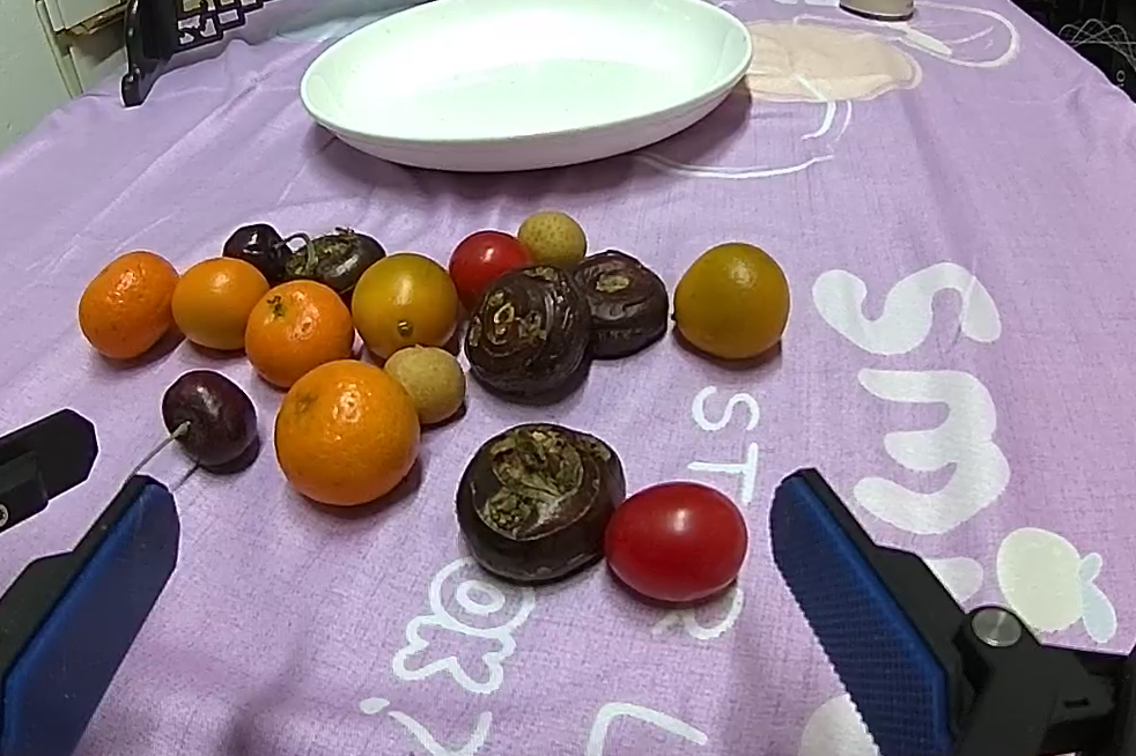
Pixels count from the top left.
The small orange located at (344, 421) has a width of 3.9 centimetres.
In this image, the depth of the tangerine located at (125, 311) is roughly 24.7 centimetres.
The small orange located at (344, 421) lies at roughly 18.0 centimetres from the camera.
From where the picture was taken, the white oval plate located at (575, 72) is about 42.1 centimetres away.
